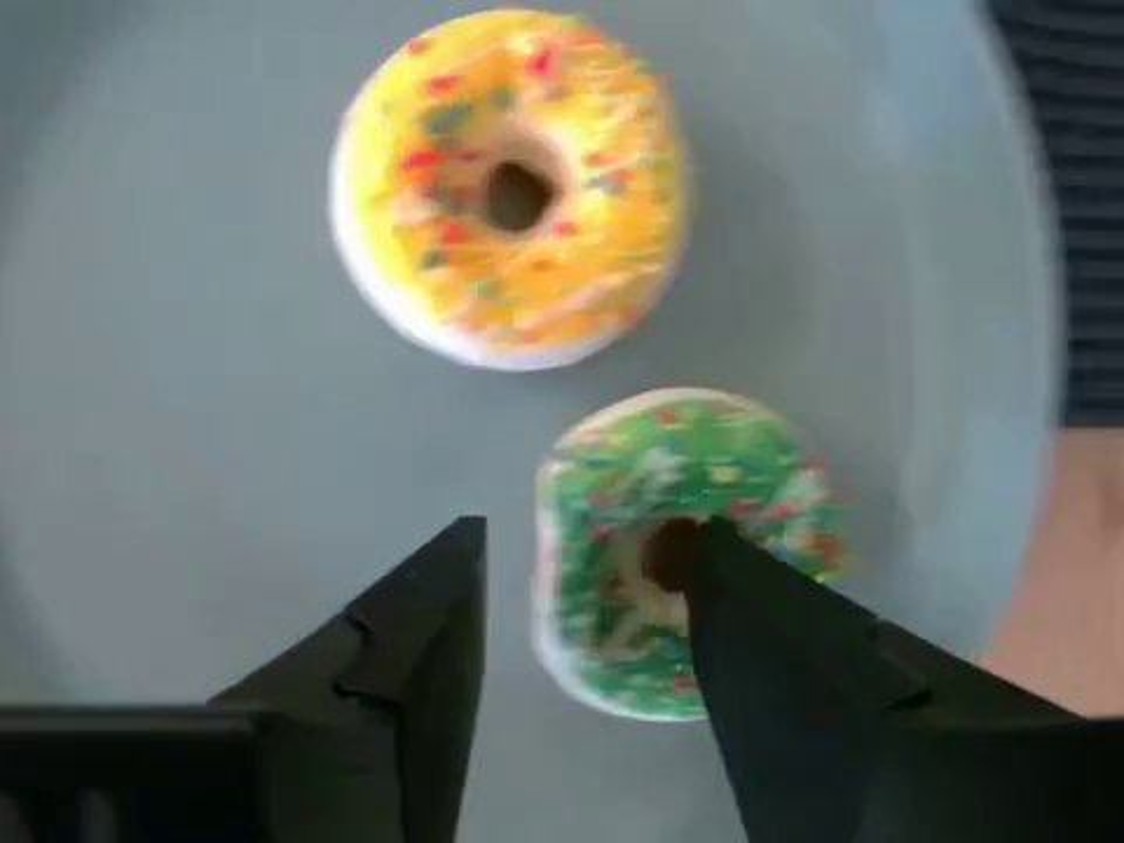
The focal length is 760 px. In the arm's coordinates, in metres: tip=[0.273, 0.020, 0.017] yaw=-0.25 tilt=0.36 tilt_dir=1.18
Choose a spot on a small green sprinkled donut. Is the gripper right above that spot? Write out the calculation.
Small green sprinkled donut: pixel (677, 551)
Spot straight below the gripper: (600, 560)
Gap right in the picture ~ 0.010 m
Gap up in the picture ~ 0.002 m
Picture right, in the arm's axes = (cos(yaw), sin(yaw)) = (cos(-0.25), sin(-0.25)) = (0.969, -0.247)
Picture up, in the arm's axes = (-sin(yaw), cos(yaw)) = (0.247, 0.969)
Move = gap right * picture right + gap up * picture up = 0.010 * (0.969, -0.247) + 0.002 * (0.247, 0.969) = (0.010, -0.001) m
New position = tip + move = (0.273, 0.020) + (0.010, -0.001) = (0.283, 0.019) m
Length of the move = sqrt(0.010**2 + (-0.001)**2) = 0.010 m
Lined up (within 0.02 m)? 0.010 < 0.02, so yes
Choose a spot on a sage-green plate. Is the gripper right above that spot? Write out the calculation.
Sage-green plate: pixel (127, 352)
Spot straight below the gripper: (600, 560)
Gap right in the picture ~ -0.077 m
Gap up in the picture ~ 0.032 m
Picture right, in the arm's axes = (cos(yaw), sin(yaw)) = (cos(-0.25), sin(-0.25)) = (0.969, -0.247)
Picture up, in the arm's axes = (-sin(yaw), cos(yaw)) = (0.247, 0.969)
Move = gap right * picture right + gap up * picture up = -0.077 * (0.969, -0.247) + 0.032 * (0.247, 0.969) = (-0.067, 0.050) m
New position = tip + move = (0.273, 0.020) + (-0.067, 0.050) = (0.206, 0.070) m
Length of the move = sqrt((-0.067)**2 + 0.050**2) = 0.084 m
Lined up (within 0.02 m)? 0.084 >= 0.02, so no
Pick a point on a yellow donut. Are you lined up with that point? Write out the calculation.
Yellow donut: pixel (506, 181)
Spot straight below the gripper: (600, 560)
Gap right in the picture ~ -0.013 m
Gap up in the picture ~ 0.055 m
Picture right, in the arm's axes = (cos(yaw), sin(yaw)) = (cos(-0.25), sin(-0.25)) = (0.969, -0.247)
Picture up, in the arm's axes = (-sin(yaw), cos(yaw)) = (0.247, 0.969)
Move = gap right * picture right + gap up * picture up = -0.013 * (0.969, -0.247) + 0.055 * (0.247, 0.969) = (0.001, 0.057) m
New position = tip + move = (0.273, 0.020) + (0.001, 0.057) = (0.274, 0.077) m
Length of the move = sqrt(0.001**2 + 0.057**2) = 0.057 m
Lined up (within 0.02 m)? 0.057 >= 0.02, so no
